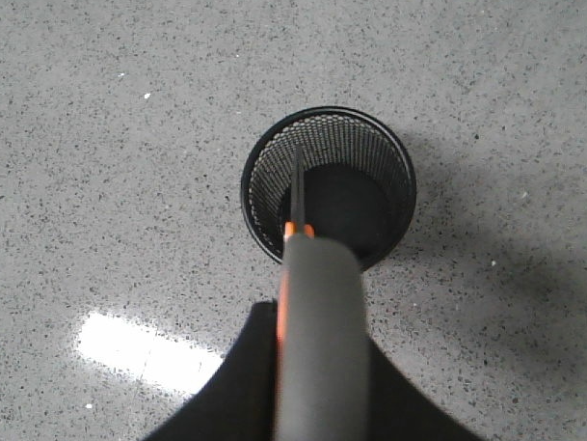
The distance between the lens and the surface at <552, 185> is 31.6 cm.
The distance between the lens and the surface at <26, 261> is 35.3 cm.
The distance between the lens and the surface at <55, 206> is 35.8 cm.
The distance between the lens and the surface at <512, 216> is 31.6 cm.
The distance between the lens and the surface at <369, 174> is 32.3 cm.
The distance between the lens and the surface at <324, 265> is 7.1 cm.
